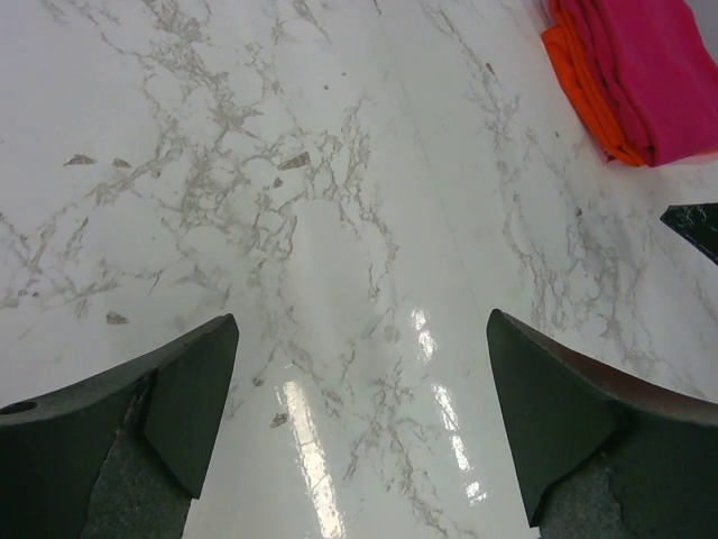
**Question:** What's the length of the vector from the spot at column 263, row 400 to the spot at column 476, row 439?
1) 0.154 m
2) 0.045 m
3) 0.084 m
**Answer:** 1) 0.154 m

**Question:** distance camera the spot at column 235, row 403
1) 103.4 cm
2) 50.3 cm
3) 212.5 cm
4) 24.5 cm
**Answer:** 4) 24.5 cm

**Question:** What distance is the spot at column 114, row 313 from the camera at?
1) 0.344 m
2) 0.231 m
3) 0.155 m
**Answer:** 2) 0.231 m

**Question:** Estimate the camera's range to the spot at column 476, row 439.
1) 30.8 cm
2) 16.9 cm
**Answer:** 1) 30.8 cm

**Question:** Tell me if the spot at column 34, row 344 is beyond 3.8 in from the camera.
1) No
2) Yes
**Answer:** 2) Yes

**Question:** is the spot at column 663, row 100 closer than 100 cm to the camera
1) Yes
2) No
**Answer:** 1) Yes

